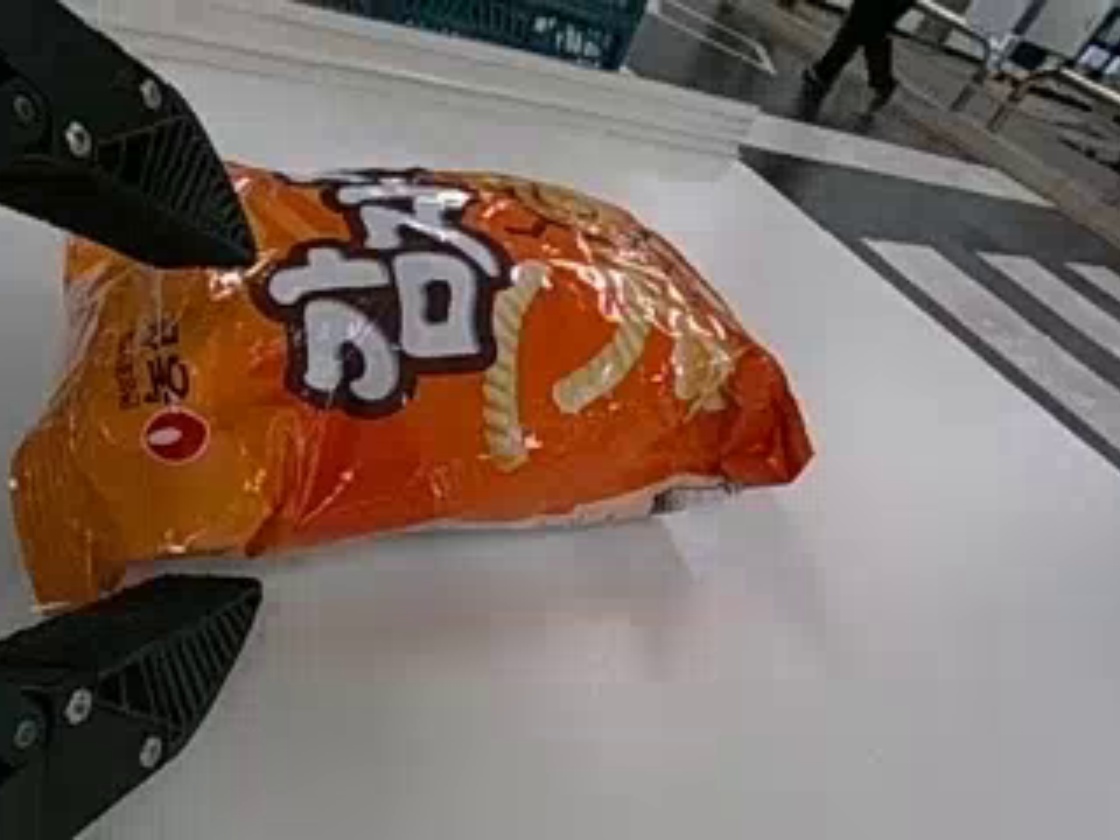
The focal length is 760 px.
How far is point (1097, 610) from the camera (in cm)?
33.0
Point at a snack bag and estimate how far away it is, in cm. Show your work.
Position in the image: (470, 362)
Edge pixels: (54, 402), (715, 297)
Apparent size = √((715 − 54)² + (402 − 297)²) = 669 px
Physical size ≈ 19.4 cm
Depth = focal length × physical size / apparent size = 760 × 19.4 / 669 = 22.0 cm
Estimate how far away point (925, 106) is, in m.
6.315
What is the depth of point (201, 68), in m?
0.429
